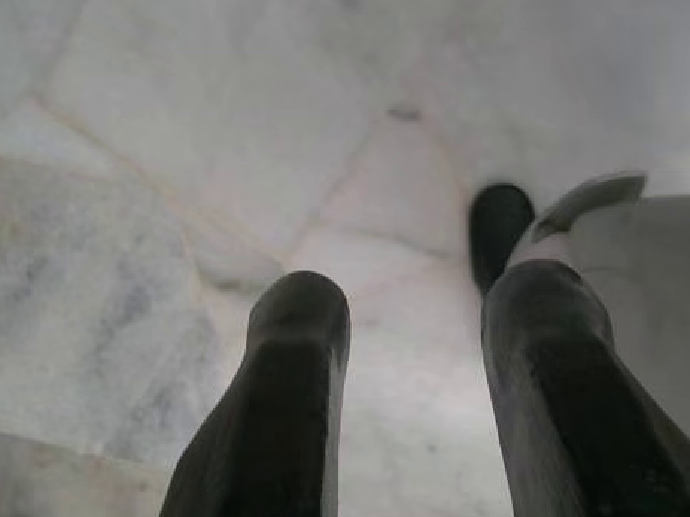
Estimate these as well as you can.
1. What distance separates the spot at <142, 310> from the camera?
It's roughly 0.633m from the lens.
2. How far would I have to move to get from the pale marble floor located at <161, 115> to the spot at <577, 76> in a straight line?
That's roughly 0.396m.
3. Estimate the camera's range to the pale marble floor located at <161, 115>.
It's 0.600m away.
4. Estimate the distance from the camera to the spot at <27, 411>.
0.664m from the camera.
